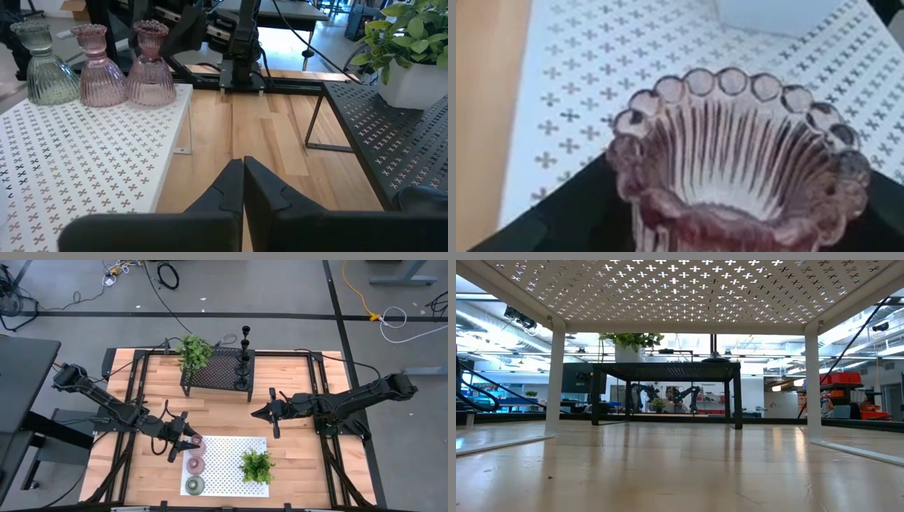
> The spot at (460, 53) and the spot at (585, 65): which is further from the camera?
the spot at (460, 53)
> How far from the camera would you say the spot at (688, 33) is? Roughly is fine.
28cm
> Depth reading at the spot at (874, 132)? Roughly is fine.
27cm
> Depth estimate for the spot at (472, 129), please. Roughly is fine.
38cm
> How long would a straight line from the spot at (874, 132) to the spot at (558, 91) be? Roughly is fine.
15cm
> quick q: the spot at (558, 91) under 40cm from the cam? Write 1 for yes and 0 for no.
1
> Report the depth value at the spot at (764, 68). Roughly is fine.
28cm
